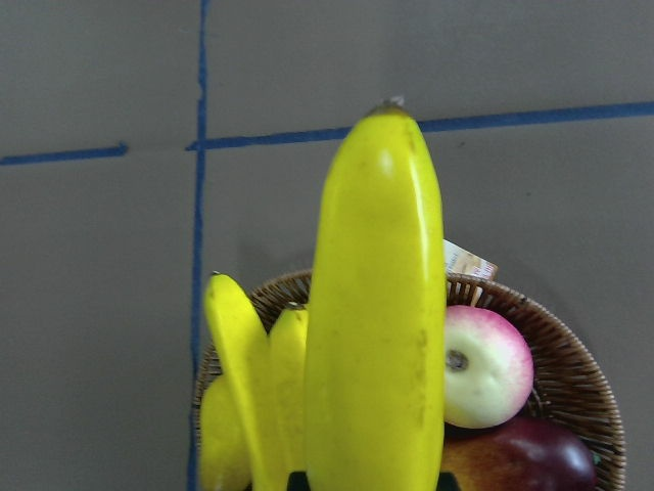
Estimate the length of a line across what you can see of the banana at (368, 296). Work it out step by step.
Real size ≈ 3.5 cm
Edge pixels: (310, 296), (445, 298)
Size in the image = √((445 − 310)² + (298 − 296)²) = 135 px
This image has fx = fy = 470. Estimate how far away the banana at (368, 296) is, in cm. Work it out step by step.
Depth = focal length × real size ÷ size in the image = 470 × 3.5 ÷ 135 = 12.2 cm
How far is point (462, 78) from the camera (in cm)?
38.9
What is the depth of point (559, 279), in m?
0.356
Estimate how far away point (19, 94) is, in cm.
53.3
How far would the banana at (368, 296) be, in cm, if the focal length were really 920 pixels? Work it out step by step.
Depth = focal length × real size ÷ size in the image = 920 × 3.5 ÷ 135 = 23.9 cm
